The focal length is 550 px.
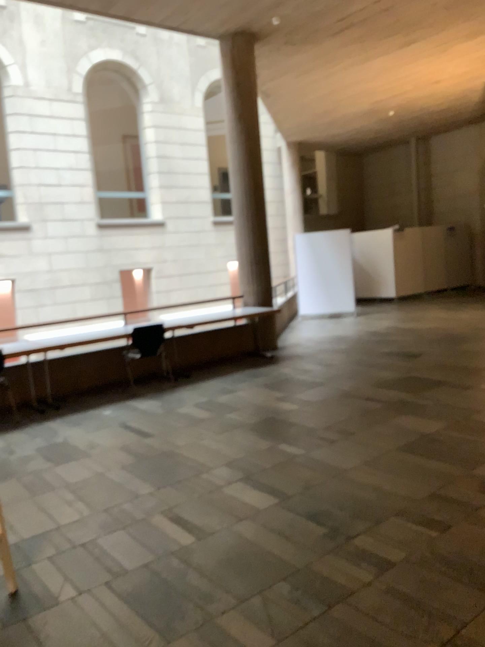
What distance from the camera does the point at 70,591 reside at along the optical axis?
2.58m

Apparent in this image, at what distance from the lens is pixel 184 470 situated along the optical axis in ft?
13.0

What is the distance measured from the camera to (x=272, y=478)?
3699 mm

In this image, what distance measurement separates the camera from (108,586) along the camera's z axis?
259cm

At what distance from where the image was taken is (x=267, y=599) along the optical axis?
2381 mm

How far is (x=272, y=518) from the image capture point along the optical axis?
10.3 ft

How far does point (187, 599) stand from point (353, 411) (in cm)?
284

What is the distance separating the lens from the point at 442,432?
14.0 ft

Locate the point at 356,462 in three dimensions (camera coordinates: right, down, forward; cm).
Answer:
(79, 99, 383)

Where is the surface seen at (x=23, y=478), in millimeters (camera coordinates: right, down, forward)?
(-1645, 1162, 4066)

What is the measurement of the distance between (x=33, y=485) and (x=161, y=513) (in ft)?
3.86

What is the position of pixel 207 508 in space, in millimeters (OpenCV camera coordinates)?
(-222, 1138, 3334)

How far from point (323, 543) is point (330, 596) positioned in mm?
448

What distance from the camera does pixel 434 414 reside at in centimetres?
468

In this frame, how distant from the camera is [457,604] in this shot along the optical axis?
2252 millimetres
